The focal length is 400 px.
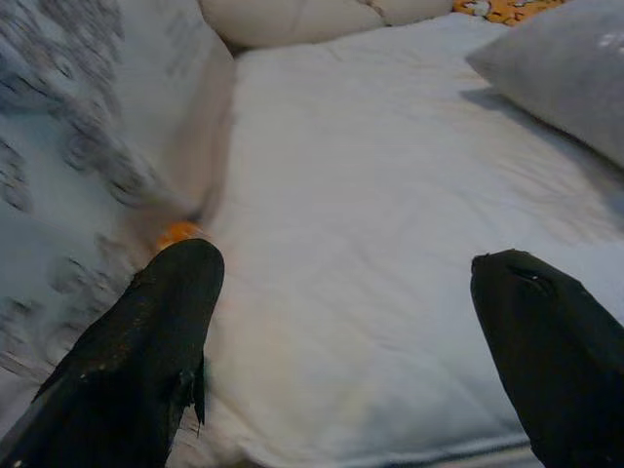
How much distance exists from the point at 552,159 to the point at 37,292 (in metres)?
0.53

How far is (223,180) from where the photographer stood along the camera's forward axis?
1.773 feet

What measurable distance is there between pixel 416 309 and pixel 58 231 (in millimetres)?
268

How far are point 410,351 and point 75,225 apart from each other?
259mm

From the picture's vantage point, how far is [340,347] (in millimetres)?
315

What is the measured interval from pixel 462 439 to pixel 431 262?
146mm

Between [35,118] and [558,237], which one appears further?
[558,237]

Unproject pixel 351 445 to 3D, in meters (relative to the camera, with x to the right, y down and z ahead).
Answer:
(0.026, 0.151, 0.282)

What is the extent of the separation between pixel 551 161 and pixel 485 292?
1.519 ft

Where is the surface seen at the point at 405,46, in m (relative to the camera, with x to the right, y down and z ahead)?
(0.216, -0.449, 0.940)

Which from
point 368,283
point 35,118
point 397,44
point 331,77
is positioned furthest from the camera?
point 397,44

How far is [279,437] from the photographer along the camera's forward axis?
11.01 inches

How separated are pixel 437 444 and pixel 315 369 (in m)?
0.11

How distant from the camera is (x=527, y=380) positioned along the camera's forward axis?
0.250ft

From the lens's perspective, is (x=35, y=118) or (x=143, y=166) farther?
(x=143, y=166)

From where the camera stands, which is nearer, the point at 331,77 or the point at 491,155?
the point at 491,155

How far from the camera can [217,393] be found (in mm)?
300

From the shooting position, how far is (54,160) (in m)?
0.26

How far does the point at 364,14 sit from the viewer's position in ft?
3.62

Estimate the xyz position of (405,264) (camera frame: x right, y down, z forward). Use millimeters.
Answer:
(84, 28, 368)

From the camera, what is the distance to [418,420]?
11.47 inches

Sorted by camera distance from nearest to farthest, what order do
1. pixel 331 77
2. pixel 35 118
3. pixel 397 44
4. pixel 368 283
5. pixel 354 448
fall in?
pixel 35 118, pixel 354 448, pixel 368 283, pixel 331 77, pixel 397 44

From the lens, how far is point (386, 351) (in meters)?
0.31
